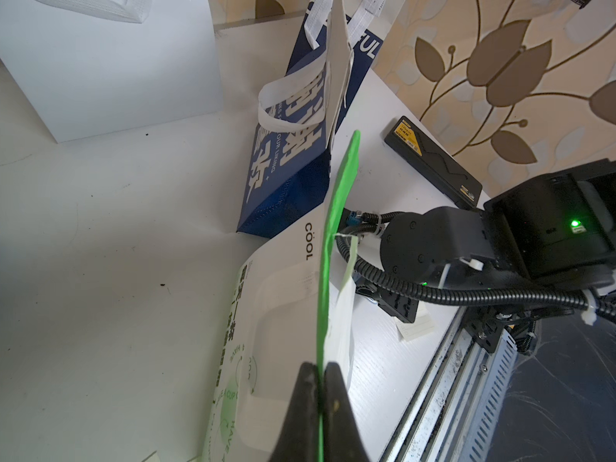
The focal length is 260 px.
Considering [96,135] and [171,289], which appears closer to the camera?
[171,289]

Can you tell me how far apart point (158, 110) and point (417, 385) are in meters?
0.541

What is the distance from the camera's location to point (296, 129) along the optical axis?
29.6 cm

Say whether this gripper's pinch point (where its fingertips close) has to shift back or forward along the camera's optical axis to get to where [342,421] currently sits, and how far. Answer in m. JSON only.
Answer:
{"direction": "back", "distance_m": 0.028}

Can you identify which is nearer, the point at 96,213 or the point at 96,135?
the point at 96,213

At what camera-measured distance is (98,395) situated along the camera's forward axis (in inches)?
10.55

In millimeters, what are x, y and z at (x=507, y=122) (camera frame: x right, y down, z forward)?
(473, -241, 585)

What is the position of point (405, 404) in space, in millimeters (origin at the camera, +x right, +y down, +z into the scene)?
(139, 229, 357)

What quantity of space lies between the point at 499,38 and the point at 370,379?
683 millimetres

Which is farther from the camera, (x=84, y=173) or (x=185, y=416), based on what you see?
(x=84, y=173)

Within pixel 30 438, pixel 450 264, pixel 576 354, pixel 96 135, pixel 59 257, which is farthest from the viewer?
pixel 576 354

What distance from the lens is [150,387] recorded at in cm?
28.2

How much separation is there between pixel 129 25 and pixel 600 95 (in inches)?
31.00

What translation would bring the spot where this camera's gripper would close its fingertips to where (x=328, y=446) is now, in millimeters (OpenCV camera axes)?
(0, -1, -33)

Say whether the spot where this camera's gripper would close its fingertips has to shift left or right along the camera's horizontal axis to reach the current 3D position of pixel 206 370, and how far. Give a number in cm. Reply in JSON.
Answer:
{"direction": "left", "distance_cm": 12.0}

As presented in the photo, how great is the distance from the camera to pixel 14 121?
0.347 m

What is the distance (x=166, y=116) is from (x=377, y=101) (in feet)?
1.508

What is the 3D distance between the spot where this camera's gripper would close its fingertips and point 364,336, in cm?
30.8

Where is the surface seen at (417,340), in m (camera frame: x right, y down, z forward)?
(0.174, 0.163, 0.401)

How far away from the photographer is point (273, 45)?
1.900 feet

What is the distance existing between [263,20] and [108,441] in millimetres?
755

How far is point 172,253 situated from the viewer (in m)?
0.340

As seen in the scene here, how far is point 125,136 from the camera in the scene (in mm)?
384

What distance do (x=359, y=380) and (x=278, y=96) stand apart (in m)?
0.376

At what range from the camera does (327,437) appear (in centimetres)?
6.5

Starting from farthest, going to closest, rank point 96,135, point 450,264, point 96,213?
point 96,135
point 96,213
point 450,264

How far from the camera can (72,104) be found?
1.085ft
